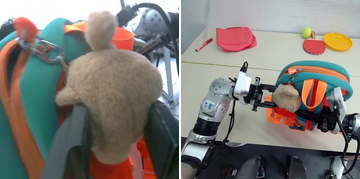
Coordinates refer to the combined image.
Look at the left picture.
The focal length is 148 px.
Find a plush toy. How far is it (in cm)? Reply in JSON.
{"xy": [117, 97], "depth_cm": 7.7}
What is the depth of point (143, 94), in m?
0.080
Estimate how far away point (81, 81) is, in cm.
8.7
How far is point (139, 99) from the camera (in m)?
0.079
